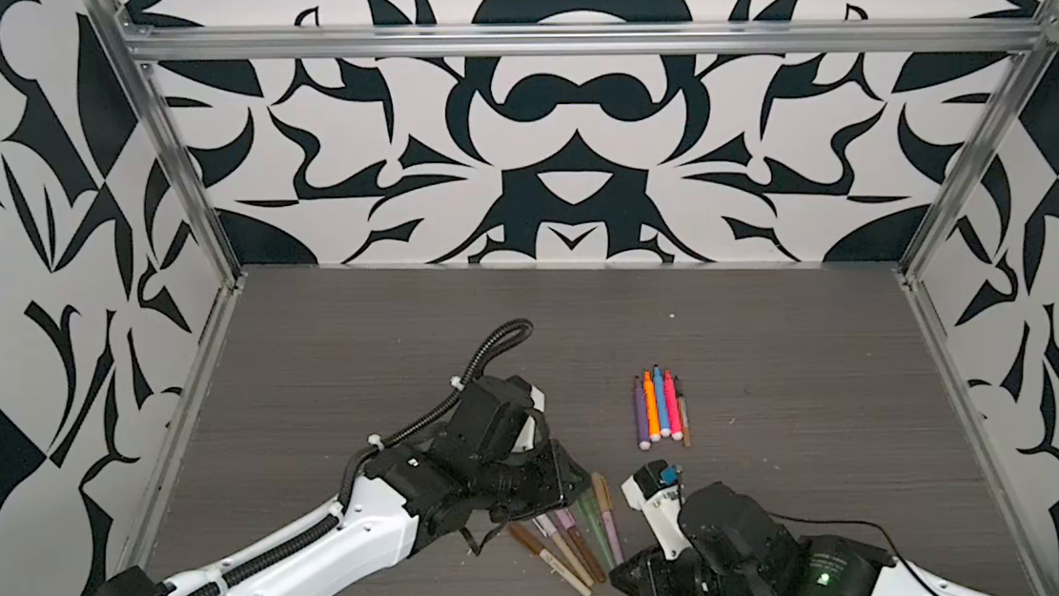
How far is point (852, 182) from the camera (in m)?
1.151
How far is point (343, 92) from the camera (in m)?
1.015
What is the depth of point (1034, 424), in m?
0.966
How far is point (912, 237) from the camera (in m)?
1.230
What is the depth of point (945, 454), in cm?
104.6
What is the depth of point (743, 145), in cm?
110.7
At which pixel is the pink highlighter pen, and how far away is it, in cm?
(675, 431), 101.8 cm
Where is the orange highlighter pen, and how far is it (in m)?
(652, 417), 1.029 m
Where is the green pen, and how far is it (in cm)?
(690, 391), 107.2 cm
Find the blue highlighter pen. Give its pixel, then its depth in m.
(664, 426), 1.019 m
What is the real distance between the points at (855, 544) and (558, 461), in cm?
27.7
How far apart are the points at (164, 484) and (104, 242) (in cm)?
34.8
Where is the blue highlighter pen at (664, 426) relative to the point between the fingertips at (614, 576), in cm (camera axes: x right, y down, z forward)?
9.6, -13.2, 24.5
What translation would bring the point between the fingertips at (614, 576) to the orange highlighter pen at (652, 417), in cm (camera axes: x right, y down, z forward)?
8.0, -14.4, 25.5
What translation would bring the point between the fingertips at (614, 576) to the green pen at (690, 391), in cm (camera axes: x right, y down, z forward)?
14.3, -17.8, 29.7
